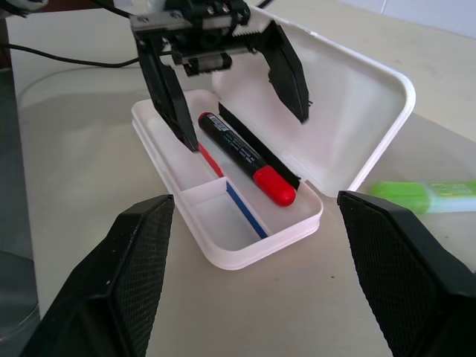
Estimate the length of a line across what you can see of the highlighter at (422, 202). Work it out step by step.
Real span ≈ 2.4 cm
Edge pixels: (422, 182), (422, 214)
Apparent span = 214 - 182 = 32 px
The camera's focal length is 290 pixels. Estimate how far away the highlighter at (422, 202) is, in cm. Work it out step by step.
Distance from the camera = focal length * real span / apparent span = 290 * 2.4 / 32 = 21.8 cm
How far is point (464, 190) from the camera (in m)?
0.226
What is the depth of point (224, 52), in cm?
22.2
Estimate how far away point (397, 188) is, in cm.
22.5
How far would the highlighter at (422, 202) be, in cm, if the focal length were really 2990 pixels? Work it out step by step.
Distance from the camera = focal length * real span / apparent span = 2990 * 2.4 / 32 = 224.2 cm
